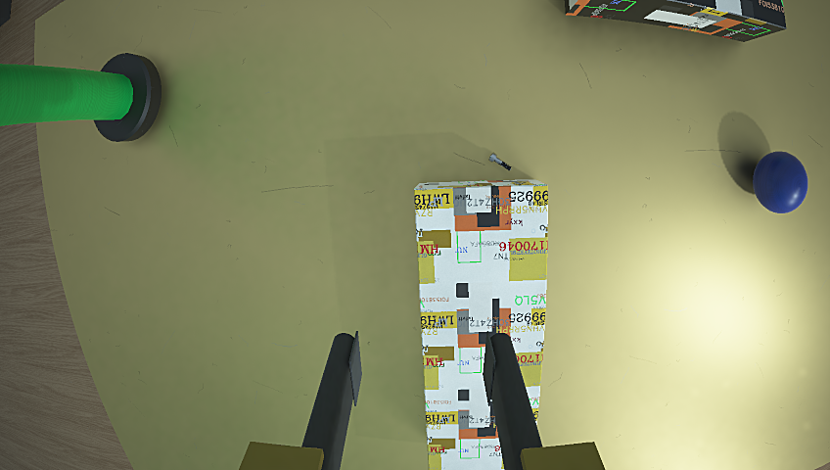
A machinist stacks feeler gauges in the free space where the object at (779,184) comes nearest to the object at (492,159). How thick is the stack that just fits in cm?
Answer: 23
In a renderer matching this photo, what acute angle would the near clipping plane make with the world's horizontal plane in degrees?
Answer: 13
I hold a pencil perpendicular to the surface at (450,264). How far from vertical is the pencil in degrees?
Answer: 0
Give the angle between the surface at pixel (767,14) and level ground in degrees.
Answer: 0
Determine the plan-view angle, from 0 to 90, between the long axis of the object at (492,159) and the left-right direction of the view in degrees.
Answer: 32
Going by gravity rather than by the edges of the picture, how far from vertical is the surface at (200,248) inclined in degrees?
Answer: 90
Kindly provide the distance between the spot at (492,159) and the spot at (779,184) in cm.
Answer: 26
